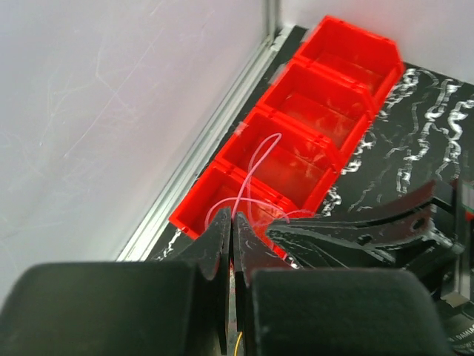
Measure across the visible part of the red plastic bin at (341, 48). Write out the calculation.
Real size ≈ 18.0 cm
Opposite edges: (314, 31), (395, 82)
Size in the image = √((395 − 314)² + (82 − 31)²) = 96 px
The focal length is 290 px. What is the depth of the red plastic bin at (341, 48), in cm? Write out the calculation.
Distance = focal length × real size / size in the image = 290 × 18.0 / 96 = 54.4 cm
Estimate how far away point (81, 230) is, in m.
0.431
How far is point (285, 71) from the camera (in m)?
0.513
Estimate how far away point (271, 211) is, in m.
0.487
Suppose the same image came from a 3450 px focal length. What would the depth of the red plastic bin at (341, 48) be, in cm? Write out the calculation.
Distance = focal length × real size / size in the image = 3450 × 18.0 / 96 = 646.9 cm
